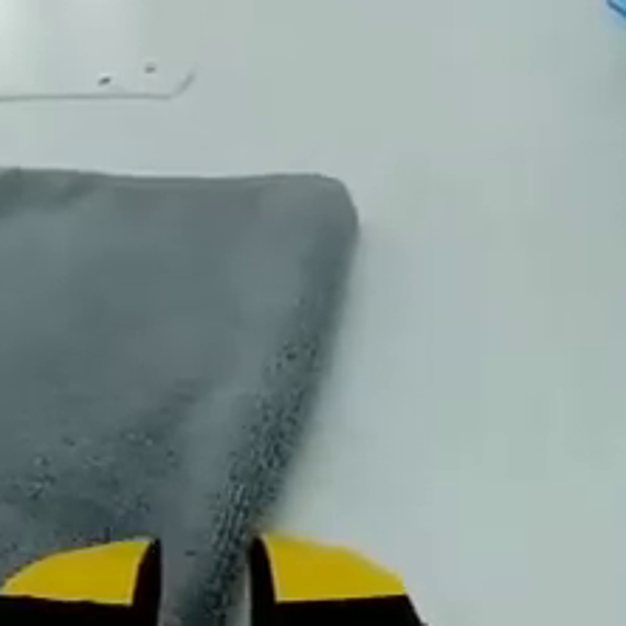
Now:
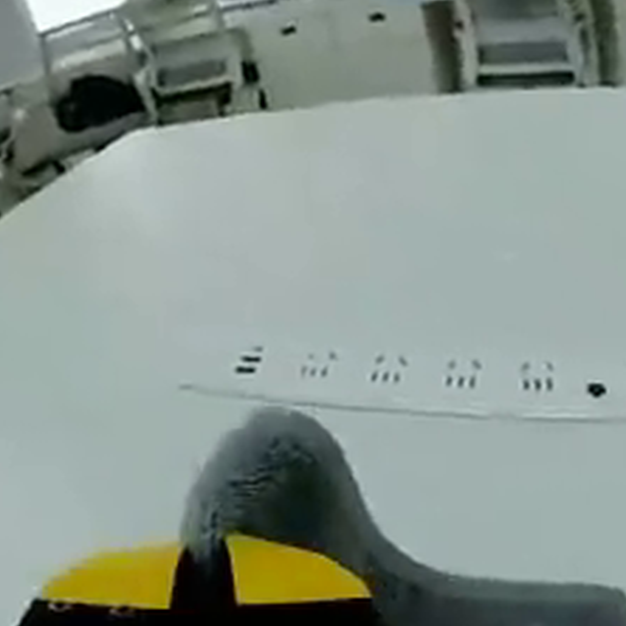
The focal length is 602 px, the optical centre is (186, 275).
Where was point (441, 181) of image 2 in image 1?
out of view
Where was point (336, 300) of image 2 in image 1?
out of view
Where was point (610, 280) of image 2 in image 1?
[184, 35]
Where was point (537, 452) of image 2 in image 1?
[41, 108]
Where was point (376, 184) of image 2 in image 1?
out of view
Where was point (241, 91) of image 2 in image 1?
out of view
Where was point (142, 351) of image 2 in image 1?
out of view
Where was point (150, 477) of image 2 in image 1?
out of view
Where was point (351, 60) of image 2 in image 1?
out of view
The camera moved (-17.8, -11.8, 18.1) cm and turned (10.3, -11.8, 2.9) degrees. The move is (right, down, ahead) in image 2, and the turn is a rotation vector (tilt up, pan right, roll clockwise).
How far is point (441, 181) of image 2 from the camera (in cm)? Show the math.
Same point in image 1: out of view, so can't triangulate
Depth by eye ≈ 50.8 cm
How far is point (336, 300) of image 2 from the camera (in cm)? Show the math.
Same point in image 1: out of view, so can't triangulate
Depth by eye ≈ 39.2 cm
